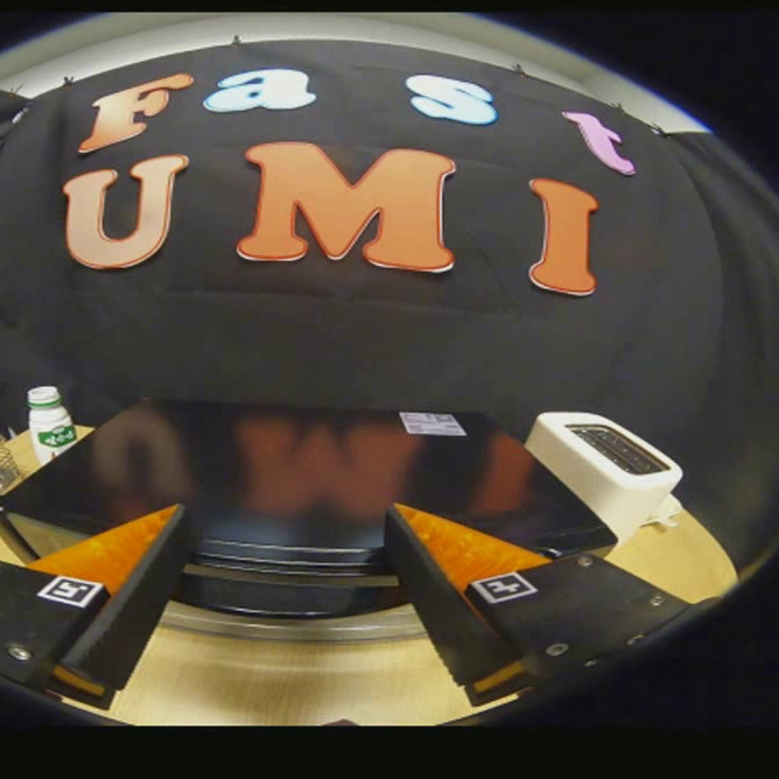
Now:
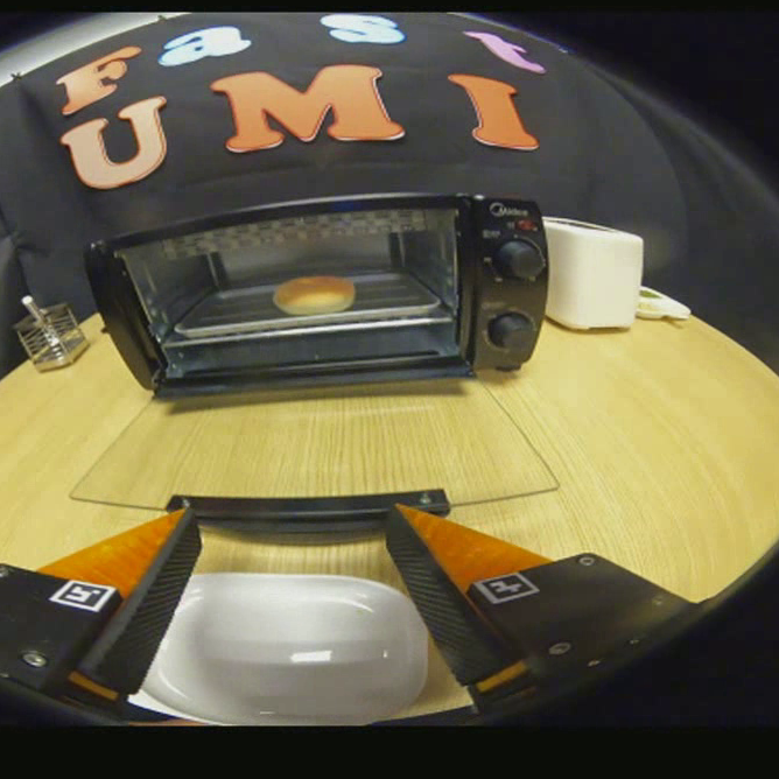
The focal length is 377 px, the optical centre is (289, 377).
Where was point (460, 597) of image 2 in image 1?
on the gripper
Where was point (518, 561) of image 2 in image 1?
on the gripper
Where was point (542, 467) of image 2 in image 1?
out of view
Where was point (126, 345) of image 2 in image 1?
hidden
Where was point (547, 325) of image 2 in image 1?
hidden
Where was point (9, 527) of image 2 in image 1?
out of view
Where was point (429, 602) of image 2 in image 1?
on the gripper
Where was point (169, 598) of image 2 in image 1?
on the gripper
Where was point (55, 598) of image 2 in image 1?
on the gripper
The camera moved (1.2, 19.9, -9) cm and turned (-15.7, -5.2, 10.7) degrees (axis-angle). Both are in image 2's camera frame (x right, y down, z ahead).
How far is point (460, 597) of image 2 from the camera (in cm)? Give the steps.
Match in image 1: it moves with the camera, so can't triangulate
Estimated depth ≈ 7.1 cm
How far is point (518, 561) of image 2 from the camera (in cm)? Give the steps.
Match in image 1: it moves with the camera, so can't triangulate
Estimated depth ≈ 8.3 cm
